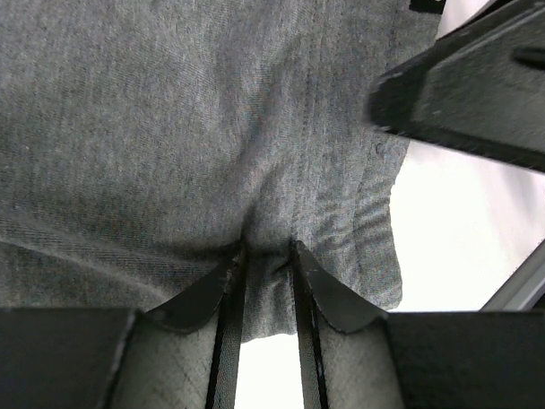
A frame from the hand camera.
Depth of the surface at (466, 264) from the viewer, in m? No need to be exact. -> 0.23
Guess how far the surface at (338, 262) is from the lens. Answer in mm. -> 149
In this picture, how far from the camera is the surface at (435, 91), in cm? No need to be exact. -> 9
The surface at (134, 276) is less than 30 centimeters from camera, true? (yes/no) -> yes
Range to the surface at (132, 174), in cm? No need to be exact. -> 12
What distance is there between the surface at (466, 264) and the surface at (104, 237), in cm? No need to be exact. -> 23
